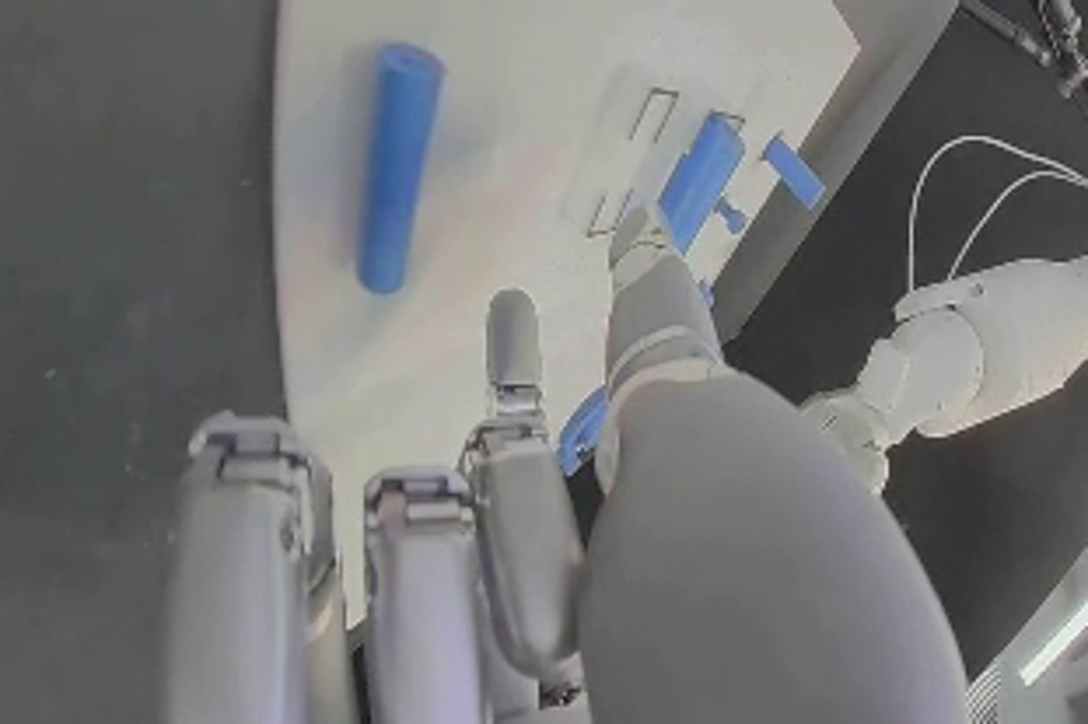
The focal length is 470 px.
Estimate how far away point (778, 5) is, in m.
0.185
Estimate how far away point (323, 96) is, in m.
0.080
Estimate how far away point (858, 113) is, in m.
0.455
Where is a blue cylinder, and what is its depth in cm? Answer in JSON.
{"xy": [411, 82], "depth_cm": 8.1}
